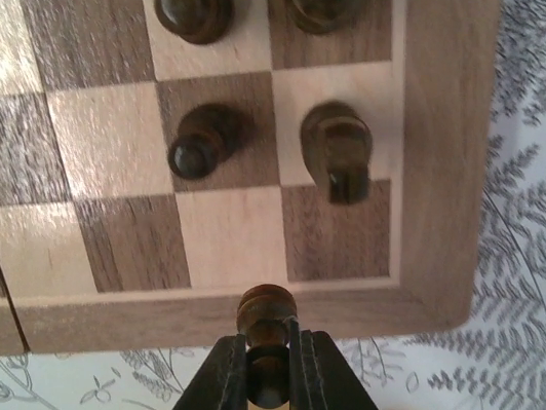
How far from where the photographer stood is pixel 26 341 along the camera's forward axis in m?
0.15

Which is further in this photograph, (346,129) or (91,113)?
(91,113)

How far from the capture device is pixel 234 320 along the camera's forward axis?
138 mm

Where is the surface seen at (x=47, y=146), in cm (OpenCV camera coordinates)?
(-6.2, -1.6, 11.9)

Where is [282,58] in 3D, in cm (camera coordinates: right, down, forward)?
(0.2, -3.6, 10.9)

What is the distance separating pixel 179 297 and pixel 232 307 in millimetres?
17

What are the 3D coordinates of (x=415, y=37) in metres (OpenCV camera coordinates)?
(0.034, -0.041, 0.107)

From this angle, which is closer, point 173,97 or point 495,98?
point 173,97

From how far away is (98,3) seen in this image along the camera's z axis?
10.5 centimetres

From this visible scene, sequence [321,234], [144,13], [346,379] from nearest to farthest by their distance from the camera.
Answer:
[346,379], [144,13], [321,234]

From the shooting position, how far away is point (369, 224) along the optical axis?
12.5 cm

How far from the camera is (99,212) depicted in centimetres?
12.6

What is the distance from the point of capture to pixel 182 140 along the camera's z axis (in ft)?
0.30

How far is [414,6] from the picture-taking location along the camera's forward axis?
0.10m

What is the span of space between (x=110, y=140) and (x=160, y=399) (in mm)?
120

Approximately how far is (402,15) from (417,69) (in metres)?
0.01

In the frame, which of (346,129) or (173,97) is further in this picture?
(173,97)

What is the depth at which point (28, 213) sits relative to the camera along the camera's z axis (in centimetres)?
12.7

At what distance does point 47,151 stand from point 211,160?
5.6 cm

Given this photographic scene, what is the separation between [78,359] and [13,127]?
0.10 m

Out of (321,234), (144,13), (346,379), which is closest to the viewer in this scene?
(346,379)

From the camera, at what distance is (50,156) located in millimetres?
120

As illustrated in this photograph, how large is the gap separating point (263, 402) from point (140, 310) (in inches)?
2.70
